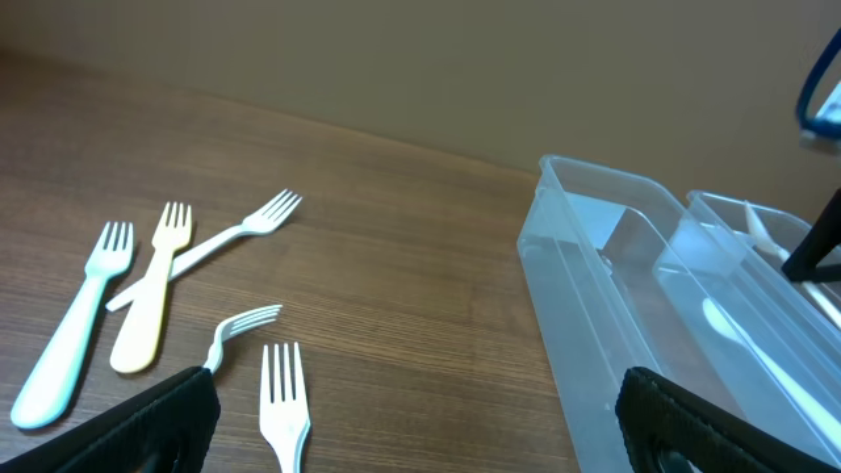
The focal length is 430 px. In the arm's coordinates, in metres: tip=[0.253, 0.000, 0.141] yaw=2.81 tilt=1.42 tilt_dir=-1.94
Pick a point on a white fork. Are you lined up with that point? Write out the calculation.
White fork: at (42, 401)
Where the gripper would land if lowered straight down: below the image
Gap right in the image: about -0.158 m
Gap up in the image: about 0.067 m
Image right, in the arm's axes = (cos(yaw), sin(yaw)) = (cos(2.81), sin(2.81)) = (-0.946, 0.326)
Image up, in the arm's axes = (-sin(yaw), cos(yaw)) = (-0.326, -0.946)
Move = gap right * image right + gap up * image up = -0.158 * (-0.946, 0.326) + 0.067 * (-0.326, -0.946) = (0.128, -0.115) m
Goal = tip + move = (0.253, 0.000) + (0.128, -0.115) = (0.381, -0.115) m
Length of the move = sqrt(0.128^2 + (-0.115)^2) = 0.172 m
Lined up (within 0.02 m)? 0.172 >= 0.02, so no
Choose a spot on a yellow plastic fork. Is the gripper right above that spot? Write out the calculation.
Yellow plastic fork: at (136, 347)
Where the gripper would land if lowered straight down: below the image
Gap right in the image: about -0.135 m
Gap up in the image: about 0.107 m
Image right, in the arm's axes = (cos(yaw), sin(yaw)) = (cos(2.81), sin(2.81)) = (-0.946, 0.326)
Image up, in the arm's axes = (-sin(yaw), cos(yaw)) = (-0.326, -0.946)
Move = gap right * image right + gap up * image up = -0.135 * (-0.946, 0.326) + 0.107 * (-0.326, -0.946) = (0.093, -0.145) m
Goal = tip + move = (0.253, 0.000) + (0.093, -0.145) = (0.346, -0.145) m
Length of the move = sqrt(0.093^2 + (-0.145)^2) = 0.172 m
Lined up (within 0.02 m)? 0.172 >= 0.02, so no
